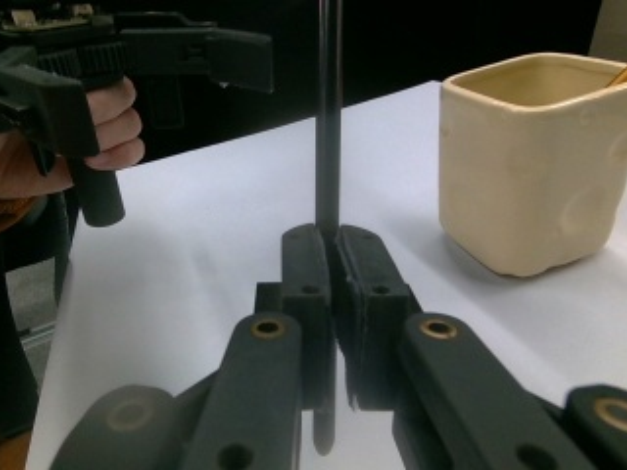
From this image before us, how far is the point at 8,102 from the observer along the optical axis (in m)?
0.133

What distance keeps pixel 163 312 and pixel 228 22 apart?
63.3 centimetres

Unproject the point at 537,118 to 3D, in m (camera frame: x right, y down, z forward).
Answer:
(0.105, -0.055, 0.206)

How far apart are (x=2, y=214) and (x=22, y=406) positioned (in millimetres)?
308

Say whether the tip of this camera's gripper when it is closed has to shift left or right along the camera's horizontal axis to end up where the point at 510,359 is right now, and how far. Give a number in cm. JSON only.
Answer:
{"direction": "right", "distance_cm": 9.8}

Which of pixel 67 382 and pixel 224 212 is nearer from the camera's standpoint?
pixel 67 382

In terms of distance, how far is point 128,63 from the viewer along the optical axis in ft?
0.664

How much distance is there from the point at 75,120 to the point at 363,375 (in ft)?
0.361

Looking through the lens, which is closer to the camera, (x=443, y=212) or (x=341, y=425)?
(x=341, y=425)

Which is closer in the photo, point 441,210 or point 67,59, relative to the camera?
point 67,59

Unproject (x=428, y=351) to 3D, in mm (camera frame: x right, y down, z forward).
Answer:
(17, 18, 65)

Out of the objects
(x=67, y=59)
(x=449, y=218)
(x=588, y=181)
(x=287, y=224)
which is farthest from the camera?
(x=287, y=224)

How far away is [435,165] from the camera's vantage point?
0.408 metres

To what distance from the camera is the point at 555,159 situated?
0.218 m

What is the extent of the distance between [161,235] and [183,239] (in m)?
0.026

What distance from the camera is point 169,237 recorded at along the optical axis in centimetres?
37.3

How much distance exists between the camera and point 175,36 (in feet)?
0.641

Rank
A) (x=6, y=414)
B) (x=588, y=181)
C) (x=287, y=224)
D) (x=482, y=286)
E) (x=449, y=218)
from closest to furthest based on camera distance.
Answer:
1. (x=588, y=181)
2. (x=482, y=286)
3. (x=449, y=218)
4. (x=287, y=224)
5. (x=6, y=414)

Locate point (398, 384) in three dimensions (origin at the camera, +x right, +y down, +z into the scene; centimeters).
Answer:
(1.5, 2.7, 7.8)

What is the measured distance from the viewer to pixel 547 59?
270 millimetres

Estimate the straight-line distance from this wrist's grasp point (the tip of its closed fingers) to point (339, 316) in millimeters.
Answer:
26

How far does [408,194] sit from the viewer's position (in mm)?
373

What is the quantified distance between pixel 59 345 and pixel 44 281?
5.100ft

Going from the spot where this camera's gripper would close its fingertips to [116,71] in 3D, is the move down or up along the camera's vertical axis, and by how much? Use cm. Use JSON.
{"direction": "up", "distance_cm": 8.9}

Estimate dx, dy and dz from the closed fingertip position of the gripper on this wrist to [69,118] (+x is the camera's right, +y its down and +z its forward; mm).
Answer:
(-75, -43, 10)

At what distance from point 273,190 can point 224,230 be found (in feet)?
0.238

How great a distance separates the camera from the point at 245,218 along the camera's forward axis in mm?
382
